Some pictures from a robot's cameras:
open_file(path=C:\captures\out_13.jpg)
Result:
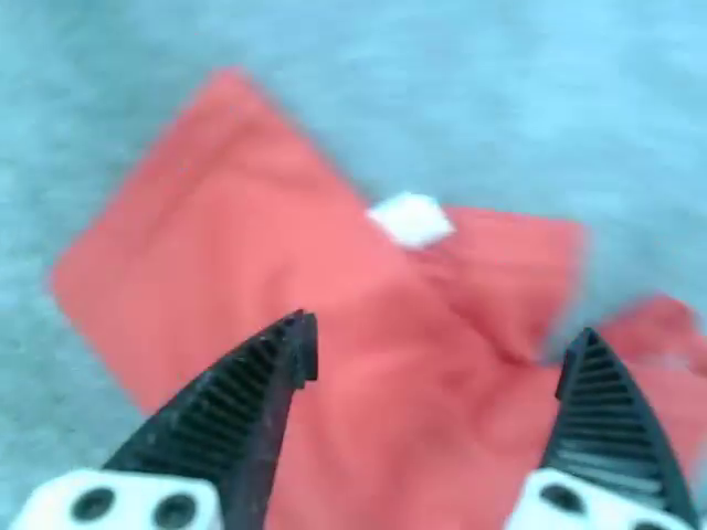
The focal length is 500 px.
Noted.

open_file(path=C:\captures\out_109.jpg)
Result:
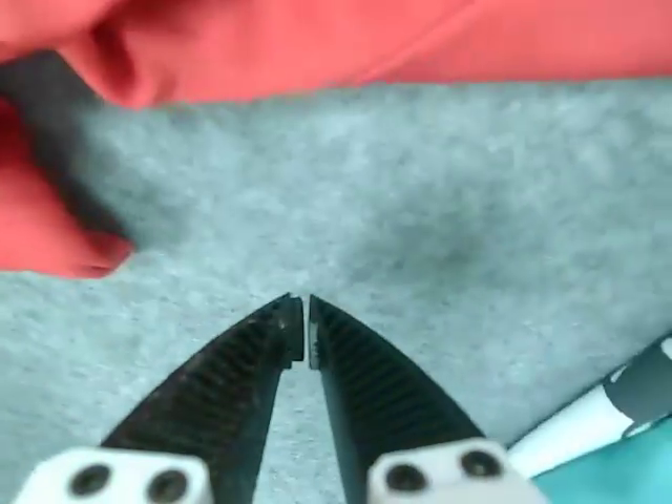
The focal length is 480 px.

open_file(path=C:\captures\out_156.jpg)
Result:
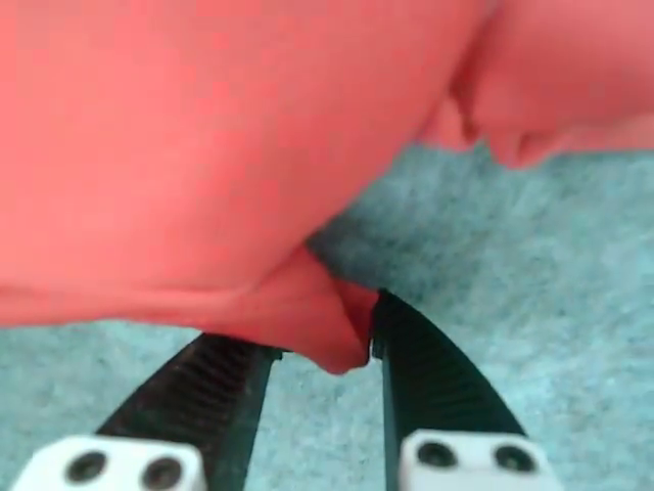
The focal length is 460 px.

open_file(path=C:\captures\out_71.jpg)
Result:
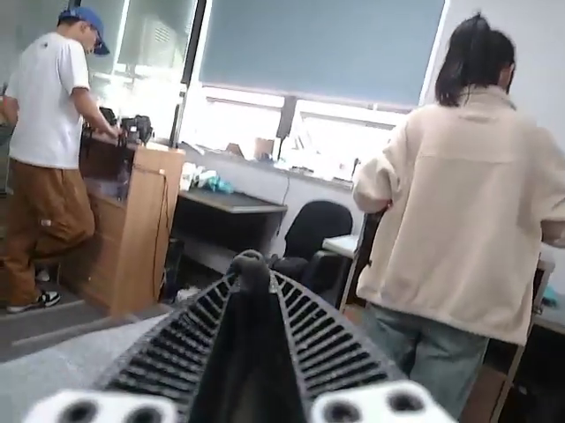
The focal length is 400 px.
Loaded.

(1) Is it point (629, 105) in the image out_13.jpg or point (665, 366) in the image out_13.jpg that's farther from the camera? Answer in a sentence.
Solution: When point (629, 105) in the image out_13.jpg and point (665, 366) in the image out_13.jpg are compared by camera distance, the farther is point (665, 366) in the image out_13.jpg.
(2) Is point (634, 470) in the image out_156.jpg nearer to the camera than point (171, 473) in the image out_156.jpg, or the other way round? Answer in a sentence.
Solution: Checking point (171, 473) in the image out_156.jpg against point (634, 470) in the image out_156.jpg, the one with less depth is point (171, 473) in the image out_156.jpg.
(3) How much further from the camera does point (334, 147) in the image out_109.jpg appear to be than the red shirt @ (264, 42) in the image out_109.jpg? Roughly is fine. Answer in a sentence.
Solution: Behind the red shirt @ (264, 42) in the image out_109.jpg, at a greater camera distance, sits point (334, 147) in the image out_109.jpg, by 2 cm.
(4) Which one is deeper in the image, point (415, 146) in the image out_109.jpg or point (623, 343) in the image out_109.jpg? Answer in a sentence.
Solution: Looking at point (623, 343) in the image out_109.jpg and point (415, 146) in the image out_109.jpg, the one further back is point (623, 343) in the image out_109.jpg.
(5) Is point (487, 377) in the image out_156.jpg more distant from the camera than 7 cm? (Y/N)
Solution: Y
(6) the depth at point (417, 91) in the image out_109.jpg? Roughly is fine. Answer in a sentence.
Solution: Point (417, 91) in the image out_109.jpg lies at roughly 11 cm from the camera.
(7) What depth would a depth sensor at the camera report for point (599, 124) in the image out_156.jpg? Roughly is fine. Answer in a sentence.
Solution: Judging by eye, point (599, 124) in the image out_156.jpg is 9 cm from the camera.
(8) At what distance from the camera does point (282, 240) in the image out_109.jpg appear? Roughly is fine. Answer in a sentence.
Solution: The distance from the camera to point (282, 240) in the image out_109.jpg comes out to 13 cm.
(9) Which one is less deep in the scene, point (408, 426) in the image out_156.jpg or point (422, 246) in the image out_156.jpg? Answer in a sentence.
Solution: Between point (408, 426) in the image out_156.jpg and point (422, 246) in the image out_156.jpg, the lens is nearest to point (408, 426) in the image out_156.jpg.
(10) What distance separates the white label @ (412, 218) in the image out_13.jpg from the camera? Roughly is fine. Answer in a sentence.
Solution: From where the picture was taken, the white label @ (412, 218) in the image out_13.jpg is about 18 cm away.
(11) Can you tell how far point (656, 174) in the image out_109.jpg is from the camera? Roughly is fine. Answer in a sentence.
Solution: The estimated depth of point (656, 174) in the image out_109.jpg from the camera is 11 cm.
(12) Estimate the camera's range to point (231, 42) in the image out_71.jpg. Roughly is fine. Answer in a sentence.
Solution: In camera coordinates, point (231, 42) in the image out_71.jpg has a depth of 281 cm.
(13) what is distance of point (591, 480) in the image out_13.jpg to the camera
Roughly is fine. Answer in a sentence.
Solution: The scene depth at point (591, 480) in the image out_13.jpg is 8 cm.
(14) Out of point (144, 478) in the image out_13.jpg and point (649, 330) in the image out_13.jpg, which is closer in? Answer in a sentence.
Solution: In the depth comparison of point (144, 478) in the image out_13.jpg and point (649, 330) in the image out_13.jpg, the closer one is point (144, 478) in the image out_13.jpg.
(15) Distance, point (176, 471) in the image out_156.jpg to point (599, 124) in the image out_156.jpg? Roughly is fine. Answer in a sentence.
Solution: The real-world distance between point (176, 471) in the image out_156.jpg and point (599, 124) in the image out_156.jpg is approximately 9 cm.
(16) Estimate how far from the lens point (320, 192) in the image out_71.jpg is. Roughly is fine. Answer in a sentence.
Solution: Point (320, 192) in the image out_71.jpg has a depth from the camera of 234 cm.
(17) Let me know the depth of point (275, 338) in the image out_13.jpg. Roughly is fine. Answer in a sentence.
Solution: From the lens, point (275, 338) in the image out_13.jpg is about 12 cm away.
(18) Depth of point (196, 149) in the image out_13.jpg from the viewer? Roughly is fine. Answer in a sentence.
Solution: Point (196, 149) in the image out_13.jpg sits 17 cm from the camera.
